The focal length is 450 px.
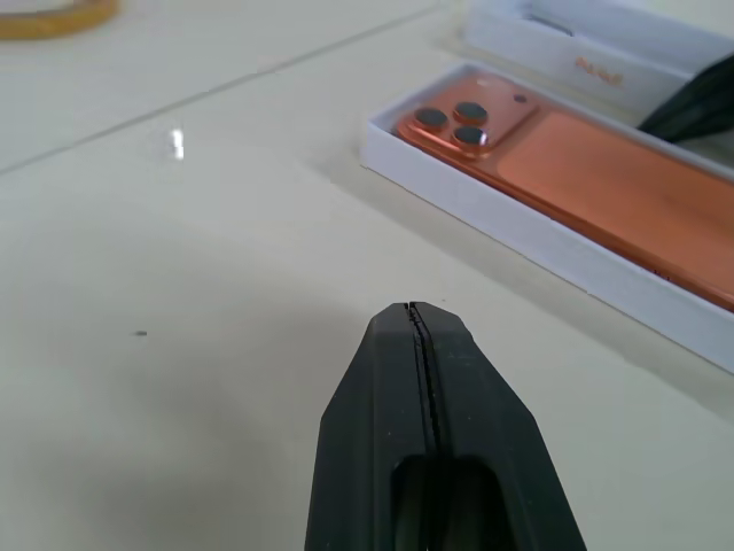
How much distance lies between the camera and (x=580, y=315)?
15.7 centimetres

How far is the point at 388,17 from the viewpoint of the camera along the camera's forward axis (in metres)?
0.318

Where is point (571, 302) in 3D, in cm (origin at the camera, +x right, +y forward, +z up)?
(7.3, 16.0, -1.0)

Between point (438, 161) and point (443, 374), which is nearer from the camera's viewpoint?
point (443, 374)

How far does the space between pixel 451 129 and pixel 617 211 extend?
0.072 meters

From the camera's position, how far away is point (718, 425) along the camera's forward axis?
13.2 centimetres

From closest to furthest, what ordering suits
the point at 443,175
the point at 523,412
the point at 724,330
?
1. the point at 523,412
2. the point at 724,330
3. the point at 443,175

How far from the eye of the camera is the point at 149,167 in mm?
185

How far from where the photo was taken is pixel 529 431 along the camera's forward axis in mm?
63

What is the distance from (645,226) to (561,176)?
0.036 meters

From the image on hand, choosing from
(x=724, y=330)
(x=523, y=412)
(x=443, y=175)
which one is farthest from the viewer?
(x=443, y=175)

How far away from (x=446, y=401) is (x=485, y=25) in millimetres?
299

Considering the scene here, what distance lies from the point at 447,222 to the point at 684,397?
100 mm

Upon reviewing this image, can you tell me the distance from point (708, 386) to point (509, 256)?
0.076m

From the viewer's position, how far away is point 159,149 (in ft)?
0.637

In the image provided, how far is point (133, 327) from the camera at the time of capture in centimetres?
13.5

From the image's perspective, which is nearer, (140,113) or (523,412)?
(523,412)

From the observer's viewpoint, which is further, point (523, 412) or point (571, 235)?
point (571, 235)

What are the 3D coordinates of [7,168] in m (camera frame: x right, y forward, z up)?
(-0.143, 0.177, 0.042)

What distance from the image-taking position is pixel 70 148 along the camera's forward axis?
189 millimetres

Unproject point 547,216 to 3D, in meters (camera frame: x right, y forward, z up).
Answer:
(0.065, 0.160, 0.021)

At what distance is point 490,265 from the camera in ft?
0.552

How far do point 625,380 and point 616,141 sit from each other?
11.4 centimetres
